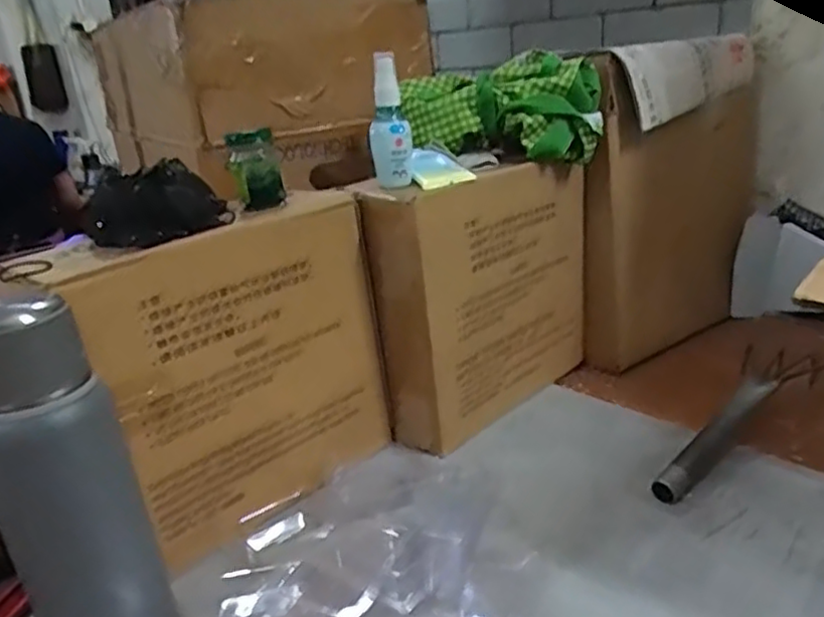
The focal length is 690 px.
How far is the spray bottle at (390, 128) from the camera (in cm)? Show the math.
Opposite edges: (381, 51), (395, 189)
Actual size ≈ 12.9 cm
Size in the image = √((395 − 381)² + (189 − 51)²) = 139 px
Depth = focal length × actual size / size in the image = 690 × 12.9 / 139 = 64.0 cm
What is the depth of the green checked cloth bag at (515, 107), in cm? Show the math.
Opposite edges: (401, 101), (601, 112)
Actual size ≈ 21.6 cm
Size in the image = √((601 − 401)² + (112 − 101)²) = 200 px
Depth = focal length × actual size / size in the image = 690 × 21.6 / 200 = 74.5 cm
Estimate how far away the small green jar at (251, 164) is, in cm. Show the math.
Opposite edges: (247, 130), (262, 210)
Actual size ≈ 7.2 cm
Size in the image = √((262 − 247)² + (210 − 130)²) = 81 px
Depth = focal length × actual size / size in the image = 690 × 7.2 / 81 = 61.3 cm
